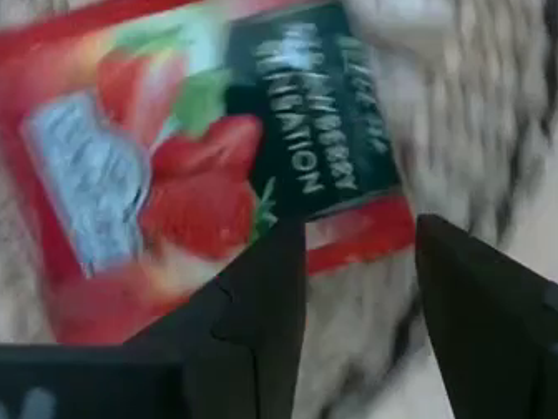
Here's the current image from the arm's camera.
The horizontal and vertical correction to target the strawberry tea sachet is 1.5 inches to the left and 0.9 inches up.
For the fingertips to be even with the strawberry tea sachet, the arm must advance 0.4 inches.
